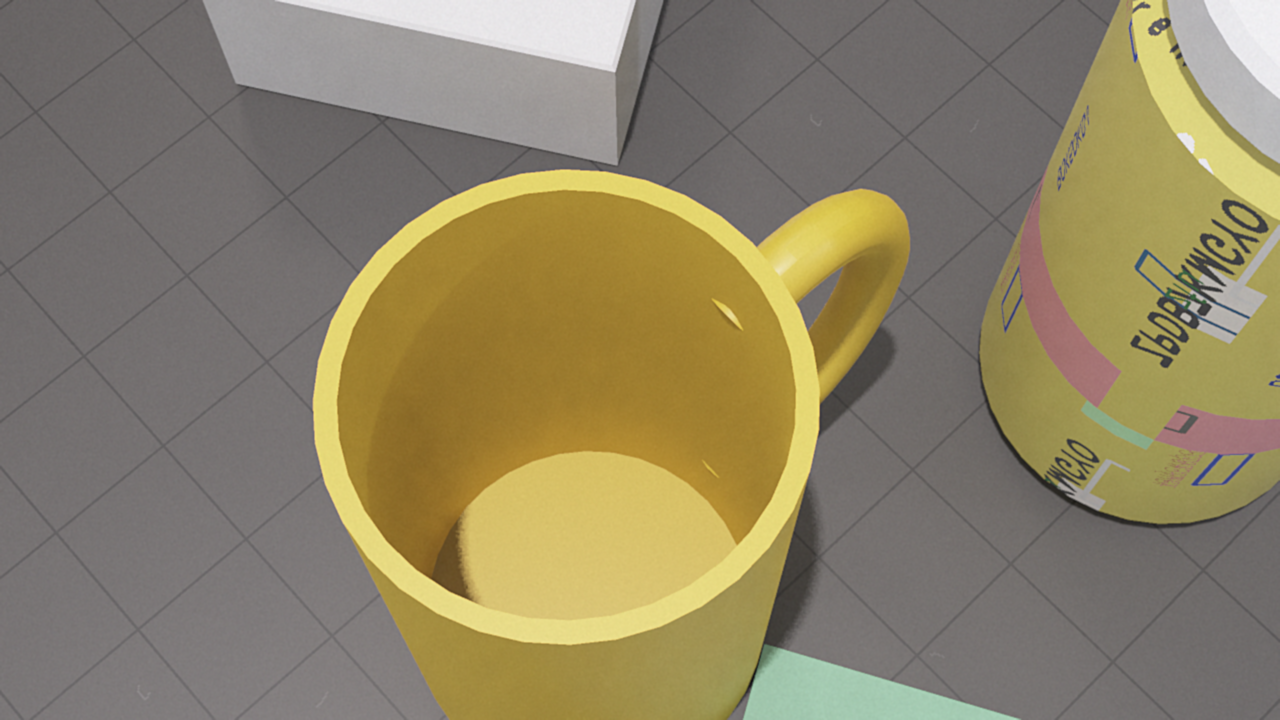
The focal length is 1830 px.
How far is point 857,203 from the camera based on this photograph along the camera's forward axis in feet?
0.879

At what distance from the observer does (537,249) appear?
0.264 meters

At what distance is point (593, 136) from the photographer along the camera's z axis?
1.203ft

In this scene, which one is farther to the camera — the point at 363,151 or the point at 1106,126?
the point at 363,151

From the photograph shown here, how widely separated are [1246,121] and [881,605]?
14.1 cm

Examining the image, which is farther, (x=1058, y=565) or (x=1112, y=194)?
(x=1058, y=565)

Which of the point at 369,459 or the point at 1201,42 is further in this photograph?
the point at 369,459

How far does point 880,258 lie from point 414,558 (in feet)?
0.319

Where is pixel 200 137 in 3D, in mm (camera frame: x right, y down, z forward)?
(-91, -46, 379)

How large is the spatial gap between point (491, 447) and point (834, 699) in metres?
0.077

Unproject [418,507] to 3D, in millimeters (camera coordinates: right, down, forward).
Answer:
(-38, 25, 313)

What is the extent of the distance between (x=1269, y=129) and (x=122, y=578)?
0.731 feet

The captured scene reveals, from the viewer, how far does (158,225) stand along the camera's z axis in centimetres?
37.2

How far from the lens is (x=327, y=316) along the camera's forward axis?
1.195 feet

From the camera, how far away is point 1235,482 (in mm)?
321

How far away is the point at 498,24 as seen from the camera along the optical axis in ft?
1.129

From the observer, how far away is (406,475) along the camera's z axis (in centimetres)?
29.7
